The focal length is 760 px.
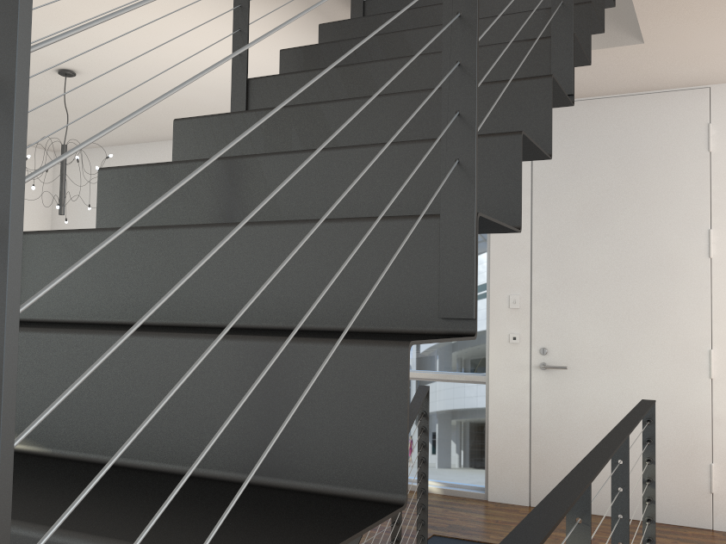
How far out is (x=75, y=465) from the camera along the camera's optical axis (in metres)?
0.94

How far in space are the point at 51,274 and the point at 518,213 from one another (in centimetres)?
82

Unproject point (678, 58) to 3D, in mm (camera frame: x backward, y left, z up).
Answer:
(-3473, -1422, 966)

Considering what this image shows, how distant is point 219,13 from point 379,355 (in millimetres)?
2539

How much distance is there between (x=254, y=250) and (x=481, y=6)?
149 centimetres

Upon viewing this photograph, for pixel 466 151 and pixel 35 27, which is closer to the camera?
pixel 466 151

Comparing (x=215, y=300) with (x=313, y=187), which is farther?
(x=313, y=187)

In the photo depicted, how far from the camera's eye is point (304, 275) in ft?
3.71

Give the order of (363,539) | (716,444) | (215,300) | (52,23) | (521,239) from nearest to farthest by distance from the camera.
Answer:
(215,300) < (52,23) < (363,539) < (716,444) < (521,239)

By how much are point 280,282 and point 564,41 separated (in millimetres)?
970

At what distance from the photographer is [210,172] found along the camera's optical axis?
1.52 metres

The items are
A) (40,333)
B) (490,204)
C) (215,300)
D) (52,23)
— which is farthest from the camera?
(52,23)

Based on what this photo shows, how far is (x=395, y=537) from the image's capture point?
337 cm

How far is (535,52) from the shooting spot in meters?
1.75

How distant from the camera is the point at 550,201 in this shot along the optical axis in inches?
164

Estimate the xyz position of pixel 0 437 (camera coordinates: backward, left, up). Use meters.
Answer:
(-0.34, 0.16, -0.07)

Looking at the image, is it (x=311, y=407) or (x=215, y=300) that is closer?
(x=311, y=407)

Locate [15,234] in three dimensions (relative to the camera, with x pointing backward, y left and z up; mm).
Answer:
(-349, 161, 17)

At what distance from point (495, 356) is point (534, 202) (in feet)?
2.87

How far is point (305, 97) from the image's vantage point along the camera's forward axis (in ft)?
6.57

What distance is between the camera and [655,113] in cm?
396

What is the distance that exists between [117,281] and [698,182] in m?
3.36

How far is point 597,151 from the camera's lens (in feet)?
13.4
